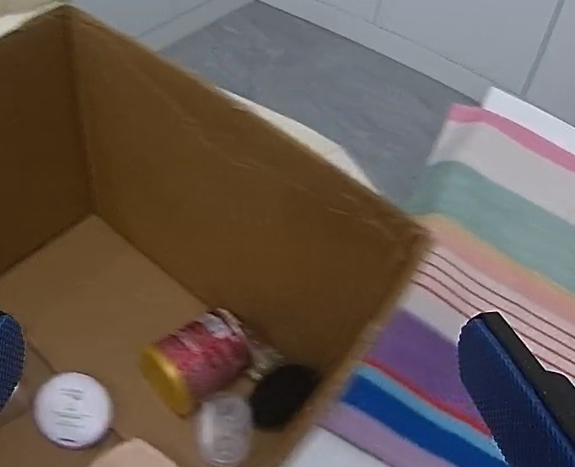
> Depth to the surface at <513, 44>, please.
It's roughly 117.6 centimetres from the lens.
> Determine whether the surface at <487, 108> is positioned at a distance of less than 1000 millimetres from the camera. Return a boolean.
true
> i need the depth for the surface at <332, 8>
Looks like 143.6 centimetres.
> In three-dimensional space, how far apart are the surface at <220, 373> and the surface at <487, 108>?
Around 44.2 centimetres, point to point.
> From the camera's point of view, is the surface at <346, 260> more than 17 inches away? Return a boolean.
false
